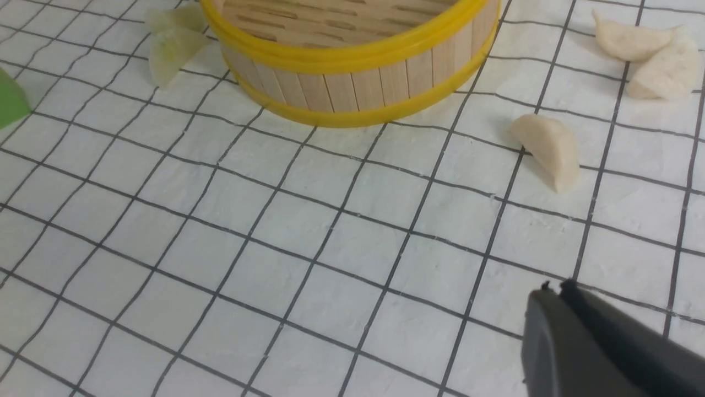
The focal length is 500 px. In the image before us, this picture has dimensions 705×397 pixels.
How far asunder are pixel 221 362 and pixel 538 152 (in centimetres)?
22.9

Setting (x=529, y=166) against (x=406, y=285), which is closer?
(x=406, y=285)

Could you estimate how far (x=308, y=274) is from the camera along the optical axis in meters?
0.31

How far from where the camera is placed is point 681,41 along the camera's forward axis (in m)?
0.34

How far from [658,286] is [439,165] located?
144mm

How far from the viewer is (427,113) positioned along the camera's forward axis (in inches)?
14.12

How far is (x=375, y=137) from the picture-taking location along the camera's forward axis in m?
0.35

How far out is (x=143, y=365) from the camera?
29.1 cm

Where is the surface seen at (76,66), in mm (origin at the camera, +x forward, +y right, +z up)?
(447, -255, 125)

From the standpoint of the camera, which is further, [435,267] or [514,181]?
[514,181]

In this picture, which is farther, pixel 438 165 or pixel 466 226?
pixel 438 165

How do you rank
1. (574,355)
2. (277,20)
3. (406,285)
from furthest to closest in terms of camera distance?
(277,20), (406,285), (574,355)

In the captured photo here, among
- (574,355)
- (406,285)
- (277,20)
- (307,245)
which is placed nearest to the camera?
(574,355)

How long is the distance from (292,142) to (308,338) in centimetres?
14.7

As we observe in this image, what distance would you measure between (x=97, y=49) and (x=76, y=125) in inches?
3.64

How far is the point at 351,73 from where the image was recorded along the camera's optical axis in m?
0.32

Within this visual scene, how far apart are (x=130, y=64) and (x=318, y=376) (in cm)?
32.5

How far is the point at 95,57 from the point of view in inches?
17.70

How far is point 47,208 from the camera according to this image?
14.37 inches

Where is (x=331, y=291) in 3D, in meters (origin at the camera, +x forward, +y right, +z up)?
(0.299, -0.019, -0.050)

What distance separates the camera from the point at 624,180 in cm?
31.0

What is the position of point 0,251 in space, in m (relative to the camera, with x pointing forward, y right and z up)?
(0.351, -0.254, -0.031)

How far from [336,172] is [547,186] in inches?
5.43
